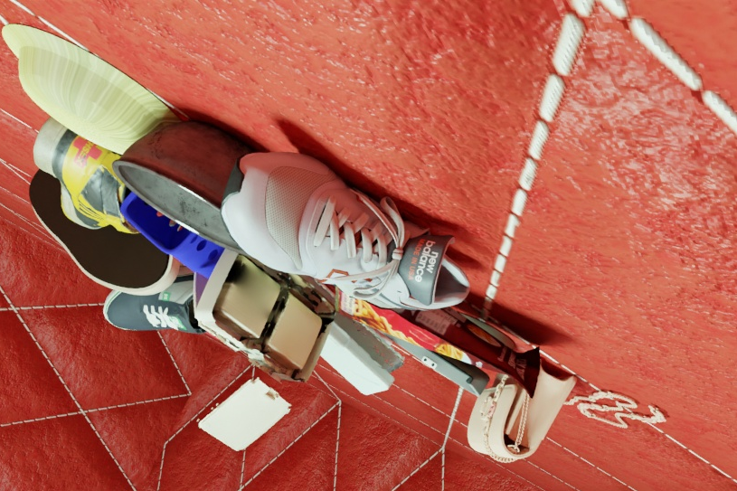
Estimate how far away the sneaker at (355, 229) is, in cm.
64.4
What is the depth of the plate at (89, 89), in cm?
74.0
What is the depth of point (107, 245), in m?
1.05
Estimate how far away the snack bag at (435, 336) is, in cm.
81.2
